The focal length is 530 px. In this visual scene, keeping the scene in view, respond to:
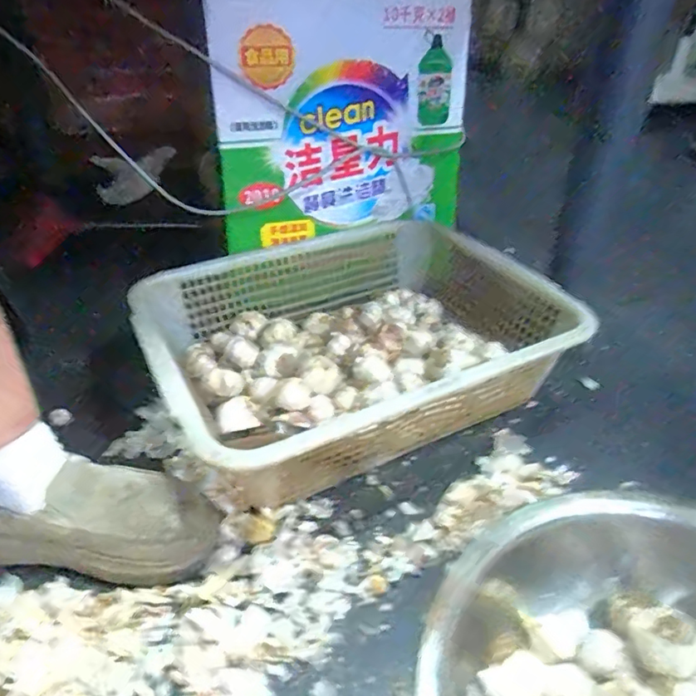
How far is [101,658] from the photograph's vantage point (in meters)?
0.431

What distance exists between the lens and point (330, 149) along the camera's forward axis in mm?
767

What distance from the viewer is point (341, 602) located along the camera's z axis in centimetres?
48.0

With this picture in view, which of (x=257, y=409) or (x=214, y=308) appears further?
(x=214, y=308)

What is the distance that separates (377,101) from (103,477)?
60.9cm

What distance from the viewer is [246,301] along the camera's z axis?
2.500 feet

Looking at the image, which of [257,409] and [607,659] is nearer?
[607,659]

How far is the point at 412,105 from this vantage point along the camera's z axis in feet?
2.621

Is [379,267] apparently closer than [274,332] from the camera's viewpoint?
No

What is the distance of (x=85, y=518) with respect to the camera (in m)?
0.478

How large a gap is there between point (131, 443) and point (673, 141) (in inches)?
27.61

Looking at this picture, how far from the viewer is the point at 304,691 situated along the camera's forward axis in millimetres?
422

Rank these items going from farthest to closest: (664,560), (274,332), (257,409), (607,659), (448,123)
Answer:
(448,123) > (274,332) > (257,409) > (664,560) > (607,659)

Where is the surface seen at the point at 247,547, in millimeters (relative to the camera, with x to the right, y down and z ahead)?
(-98, 195, 522)

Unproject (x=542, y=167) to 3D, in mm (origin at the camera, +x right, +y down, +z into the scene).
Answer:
(318, -295, 872)

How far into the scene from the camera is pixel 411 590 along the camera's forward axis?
0.492 meters

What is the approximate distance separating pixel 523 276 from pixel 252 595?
0.498 meters

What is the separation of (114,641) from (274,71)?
2.179 feet

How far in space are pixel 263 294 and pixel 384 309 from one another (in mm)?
179

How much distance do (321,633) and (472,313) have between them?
477 millimetres

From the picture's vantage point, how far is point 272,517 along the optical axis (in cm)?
53.9

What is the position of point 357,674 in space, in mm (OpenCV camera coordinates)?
(8, 266, 434)

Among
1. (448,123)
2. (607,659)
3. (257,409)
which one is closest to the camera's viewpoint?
(607,659)
